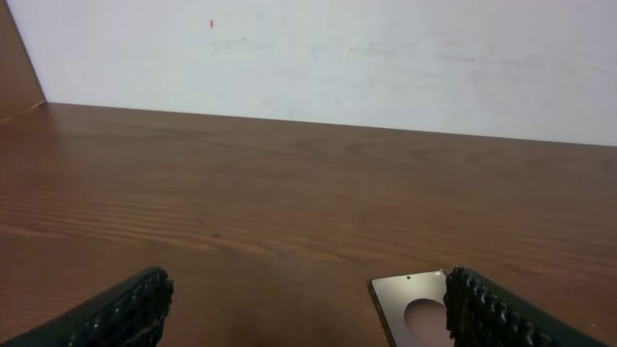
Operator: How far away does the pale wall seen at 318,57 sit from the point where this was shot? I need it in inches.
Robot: Close to 21.8 inches.
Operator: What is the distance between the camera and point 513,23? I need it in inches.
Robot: About 20.2 inches from the camera.
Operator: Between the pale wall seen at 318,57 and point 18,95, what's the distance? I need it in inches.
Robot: That's roughly 21.9 inches.
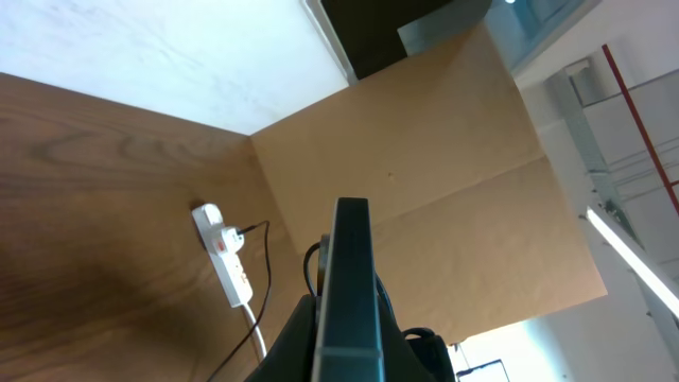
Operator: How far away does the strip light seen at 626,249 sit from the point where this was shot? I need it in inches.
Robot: Close to 102.9 inches.
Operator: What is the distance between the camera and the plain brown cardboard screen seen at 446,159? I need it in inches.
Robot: About 38.1 inches from the camera.
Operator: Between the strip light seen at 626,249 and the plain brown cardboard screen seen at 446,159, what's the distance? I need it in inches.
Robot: That's roughly 100.9 inches.
